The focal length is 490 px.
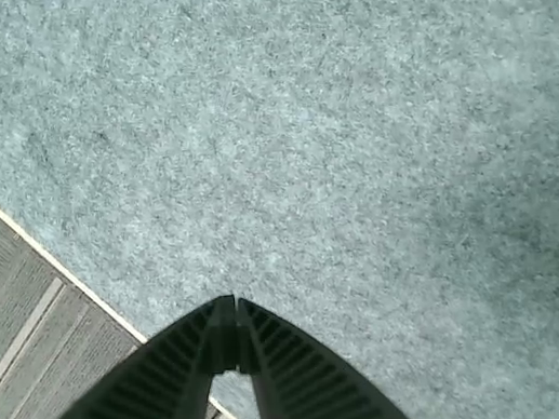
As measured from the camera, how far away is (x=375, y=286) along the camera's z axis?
0.25 metres

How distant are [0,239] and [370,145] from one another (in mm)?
1114

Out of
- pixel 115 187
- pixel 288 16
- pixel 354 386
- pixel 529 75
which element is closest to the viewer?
pixel 354 386

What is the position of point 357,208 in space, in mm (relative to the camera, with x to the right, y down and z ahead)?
(39, 0, 246)

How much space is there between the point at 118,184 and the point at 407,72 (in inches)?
6.47

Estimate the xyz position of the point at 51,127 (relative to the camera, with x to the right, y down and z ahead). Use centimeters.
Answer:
(-13.2, -4.7, 28.1)

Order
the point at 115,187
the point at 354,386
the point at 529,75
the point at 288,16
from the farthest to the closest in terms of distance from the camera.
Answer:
1. the point at 115,187
2. the point at 288,16
3. the point at 529,75
4. the point at 354,386

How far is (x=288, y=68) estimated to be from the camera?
251 mm

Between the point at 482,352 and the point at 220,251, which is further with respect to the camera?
the point at 220,251

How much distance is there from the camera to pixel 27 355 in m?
1.11

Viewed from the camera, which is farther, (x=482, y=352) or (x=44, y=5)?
(x=44, y=5)

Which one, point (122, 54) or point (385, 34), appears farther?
point (122, 54)

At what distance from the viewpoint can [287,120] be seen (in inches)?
9.92

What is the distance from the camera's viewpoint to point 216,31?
25.8 centimetres

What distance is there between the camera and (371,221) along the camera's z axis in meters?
0.24

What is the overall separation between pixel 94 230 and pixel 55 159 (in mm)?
48

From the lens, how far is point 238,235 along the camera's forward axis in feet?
0.85

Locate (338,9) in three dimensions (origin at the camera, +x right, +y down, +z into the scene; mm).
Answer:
(29, -98, 244)

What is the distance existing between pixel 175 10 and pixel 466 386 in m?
0.24

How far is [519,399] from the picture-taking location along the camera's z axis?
0.23m

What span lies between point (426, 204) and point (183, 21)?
6.21 inches

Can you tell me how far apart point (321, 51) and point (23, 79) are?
0.17m

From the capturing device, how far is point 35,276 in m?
1.09
